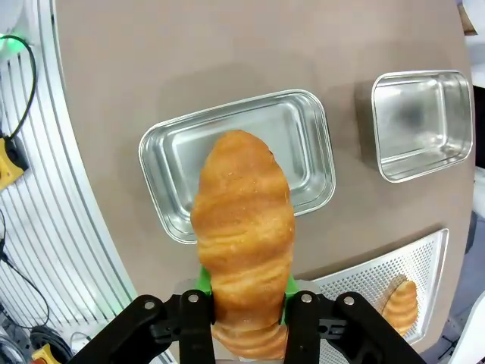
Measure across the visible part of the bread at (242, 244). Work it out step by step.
Real span: about 4.0 cm
Opposite edges: (198, 244), (292, 244)
Apparent span = 292 - 198 = 94 px
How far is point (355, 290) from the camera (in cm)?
39.9
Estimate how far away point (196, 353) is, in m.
0.07
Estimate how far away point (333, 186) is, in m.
0.28
